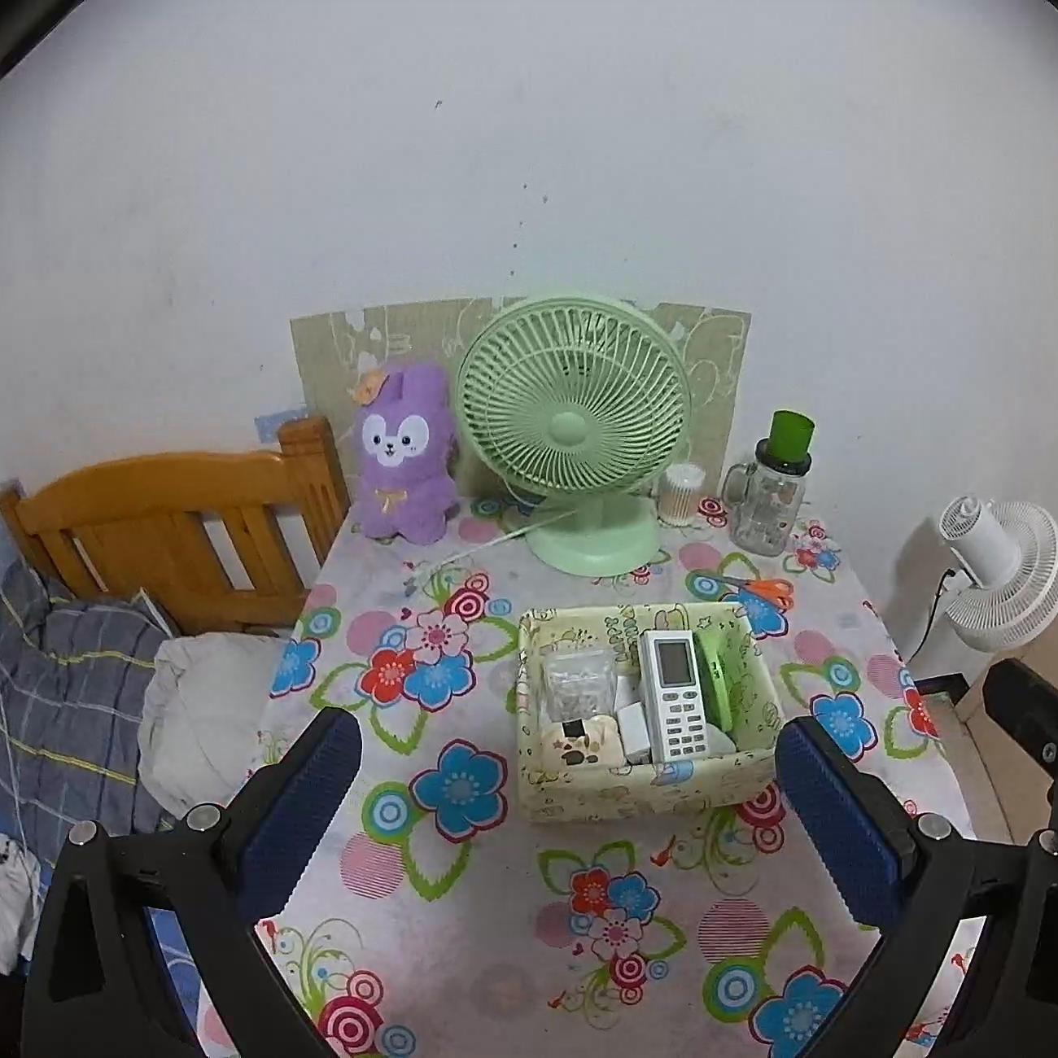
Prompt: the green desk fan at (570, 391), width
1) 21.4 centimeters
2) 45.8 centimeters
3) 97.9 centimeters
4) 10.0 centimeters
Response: 1

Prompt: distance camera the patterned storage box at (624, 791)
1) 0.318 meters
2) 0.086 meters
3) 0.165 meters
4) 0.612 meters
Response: 1

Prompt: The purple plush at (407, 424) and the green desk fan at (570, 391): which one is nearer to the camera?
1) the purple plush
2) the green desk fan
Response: 2

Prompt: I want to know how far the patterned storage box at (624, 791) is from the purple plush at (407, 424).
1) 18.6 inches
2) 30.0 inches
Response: 1

